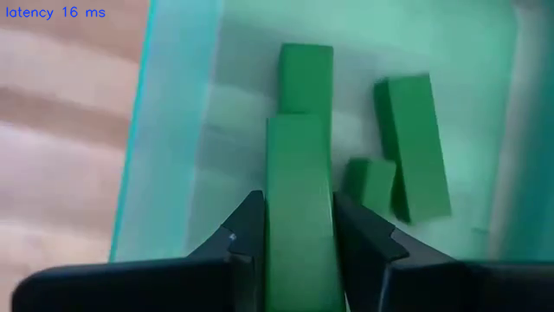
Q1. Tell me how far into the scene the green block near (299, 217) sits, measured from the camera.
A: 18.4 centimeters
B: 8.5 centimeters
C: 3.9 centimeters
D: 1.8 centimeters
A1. B

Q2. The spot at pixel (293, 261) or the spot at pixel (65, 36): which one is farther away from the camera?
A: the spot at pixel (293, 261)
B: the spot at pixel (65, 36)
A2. B

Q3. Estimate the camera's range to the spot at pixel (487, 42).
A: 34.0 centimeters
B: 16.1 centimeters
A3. B

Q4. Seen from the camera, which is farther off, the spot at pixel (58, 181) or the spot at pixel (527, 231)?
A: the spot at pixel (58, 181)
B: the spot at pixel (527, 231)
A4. B

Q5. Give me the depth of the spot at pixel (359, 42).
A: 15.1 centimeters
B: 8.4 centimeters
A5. A

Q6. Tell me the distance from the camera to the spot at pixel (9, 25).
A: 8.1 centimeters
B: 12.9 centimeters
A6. B

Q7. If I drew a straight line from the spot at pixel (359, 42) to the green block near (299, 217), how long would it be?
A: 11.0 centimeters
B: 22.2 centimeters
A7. A

